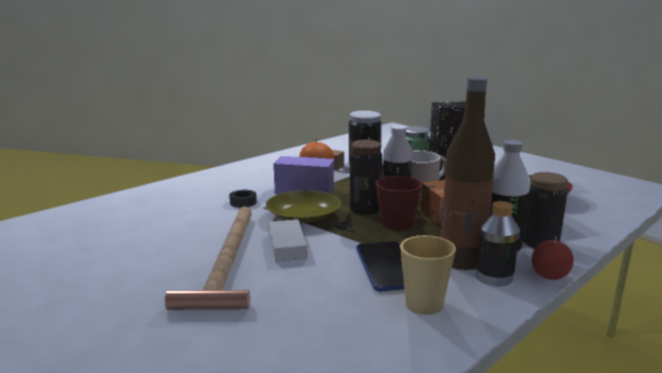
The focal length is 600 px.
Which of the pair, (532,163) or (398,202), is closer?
(398,202)

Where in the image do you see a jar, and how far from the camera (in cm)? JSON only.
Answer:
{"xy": [365, 176], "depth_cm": 114.1}

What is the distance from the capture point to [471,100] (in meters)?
0.882

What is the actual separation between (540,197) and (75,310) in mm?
728

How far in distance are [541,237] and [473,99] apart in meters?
0.290

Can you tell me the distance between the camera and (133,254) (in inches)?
40.22

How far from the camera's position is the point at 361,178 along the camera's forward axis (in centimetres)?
114.4

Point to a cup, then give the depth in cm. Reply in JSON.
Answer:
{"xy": [398, 203], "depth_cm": 107.2}

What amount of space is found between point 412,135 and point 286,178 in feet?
1.081

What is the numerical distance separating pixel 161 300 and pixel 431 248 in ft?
1.289

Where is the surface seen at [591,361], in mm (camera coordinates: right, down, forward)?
(919, 618, 1996)

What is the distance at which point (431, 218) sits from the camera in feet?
3.760

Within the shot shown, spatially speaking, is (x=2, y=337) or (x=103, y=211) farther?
(x=103, y=211)

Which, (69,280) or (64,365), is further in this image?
(69,280)

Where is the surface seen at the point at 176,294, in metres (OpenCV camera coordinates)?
(-0.209, 0.148, 0.844)

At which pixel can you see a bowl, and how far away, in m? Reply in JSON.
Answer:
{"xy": [303, 205], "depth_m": 1.208}

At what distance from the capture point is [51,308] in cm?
86.6

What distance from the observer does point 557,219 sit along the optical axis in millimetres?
990

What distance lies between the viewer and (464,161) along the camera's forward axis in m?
0.890

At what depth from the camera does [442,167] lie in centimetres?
135.3

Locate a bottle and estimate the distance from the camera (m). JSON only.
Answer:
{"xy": [469, 178], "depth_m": 0.896}
